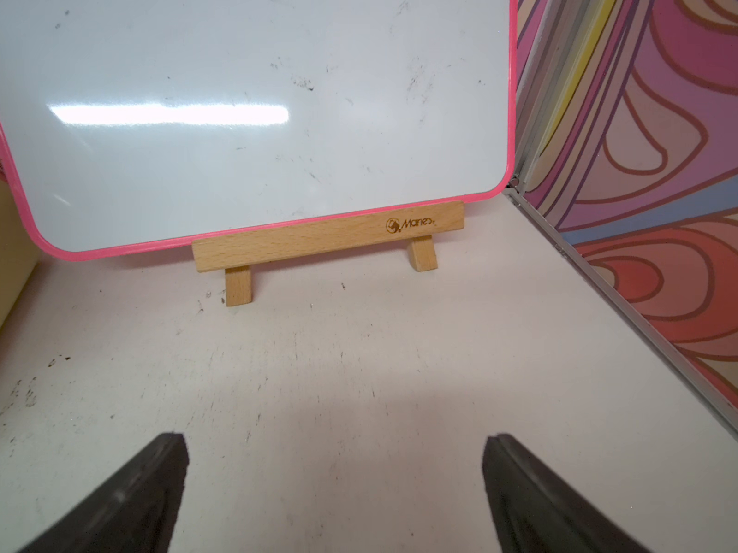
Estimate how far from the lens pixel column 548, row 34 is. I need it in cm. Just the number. 35.1
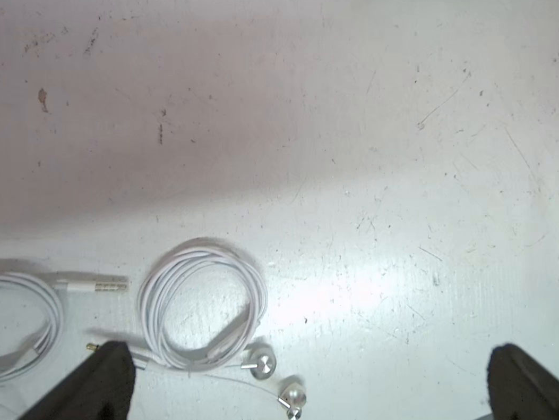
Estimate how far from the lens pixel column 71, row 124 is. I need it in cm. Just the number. 19.0
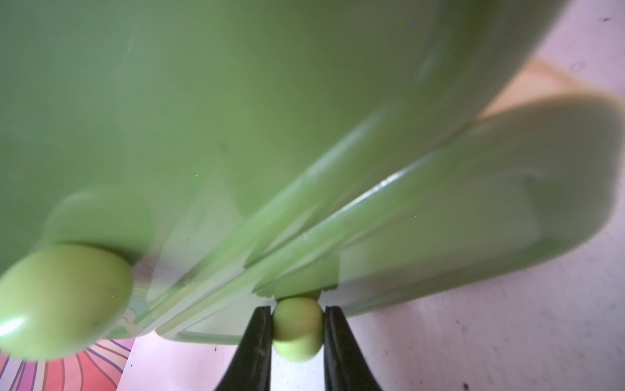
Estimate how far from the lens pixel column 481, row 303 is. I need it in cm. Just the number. 8.4
